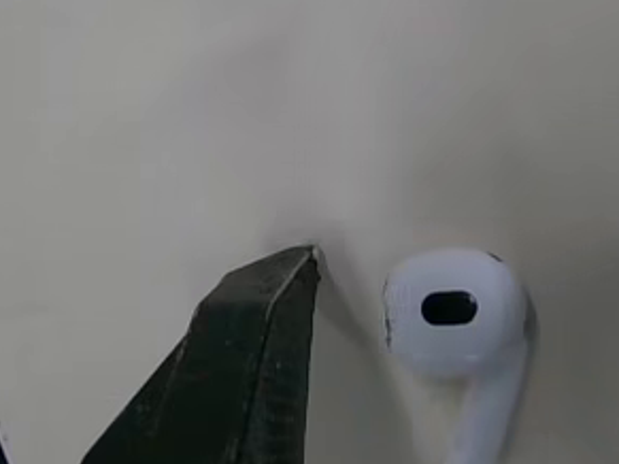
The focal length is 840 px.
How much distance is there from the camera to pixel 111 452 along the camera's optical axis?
6.9cm

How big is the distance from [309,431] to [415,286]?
2.5 centimetres

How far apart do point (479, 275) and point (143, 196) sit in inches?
1.66

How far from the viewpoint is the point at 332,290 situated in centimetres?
10.5

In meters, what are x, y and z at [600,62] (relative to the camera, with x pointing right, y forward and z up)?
(0.035, 0.095, 0.020)

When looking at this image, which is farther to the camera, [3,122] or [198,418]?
[3,122]

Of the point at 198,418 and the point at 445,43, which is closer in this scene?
the point at 198,418

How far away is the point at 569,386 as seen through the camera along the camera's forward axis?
105mm

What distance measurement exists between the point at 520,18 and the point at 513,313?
0.04 m

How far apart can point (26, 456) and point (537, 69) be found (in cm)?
8.2

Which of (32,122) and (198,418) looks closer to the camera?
(198,418)

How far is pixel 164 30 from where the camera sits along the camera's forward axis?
0.10m

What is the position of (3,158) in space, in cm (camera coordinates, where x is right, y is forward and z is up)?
(-3.7, 10.6, 0.9)

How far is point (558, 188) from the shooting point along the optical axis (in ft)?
0.32

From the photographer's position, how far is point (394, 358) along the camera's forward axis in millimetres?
105

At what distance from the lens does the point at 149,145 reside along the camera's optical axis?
0.10 meters

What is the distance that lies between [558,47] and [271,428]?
0.06 m

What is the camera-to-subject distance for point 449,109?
9.8cm

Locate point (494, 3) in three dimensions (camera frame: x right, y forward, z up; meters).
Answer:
(0.022, 0.095, 0.027)

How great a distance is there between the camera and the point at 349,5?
0.318 ft

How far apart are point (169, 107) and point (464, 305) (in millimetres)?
43
